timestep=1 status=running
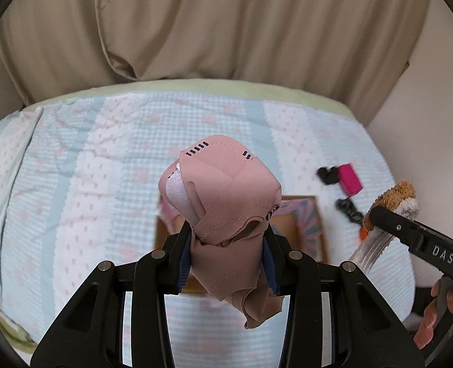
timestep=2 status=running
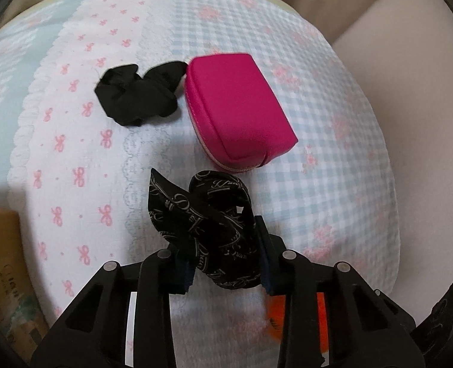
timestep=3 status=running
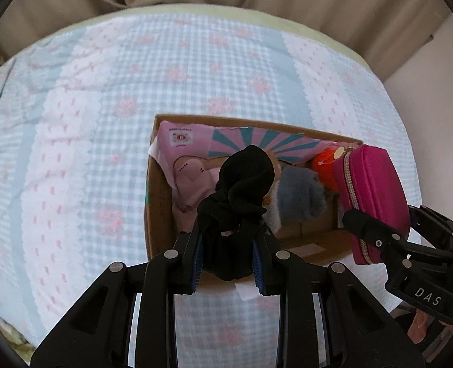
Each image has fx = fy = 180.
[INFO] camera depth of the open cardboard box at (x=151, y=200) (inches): 6
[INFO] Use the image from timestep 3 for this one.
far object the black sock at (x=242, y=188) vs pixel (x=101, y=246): pixel (x=101, y=246)
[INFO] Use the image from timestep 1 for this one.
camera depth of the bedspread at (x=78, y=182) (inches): 15
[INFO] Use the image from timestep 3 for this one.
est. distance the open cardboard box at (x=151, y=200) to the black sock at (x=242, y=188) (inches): 4
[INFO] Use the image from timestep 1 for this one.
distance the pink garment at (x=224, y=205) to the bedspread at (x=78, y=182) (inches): 20
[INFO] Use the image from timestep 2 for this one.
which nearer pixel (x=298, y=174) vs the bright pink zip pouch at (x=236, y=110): bright pink zip pouch at (x=236, y=110)
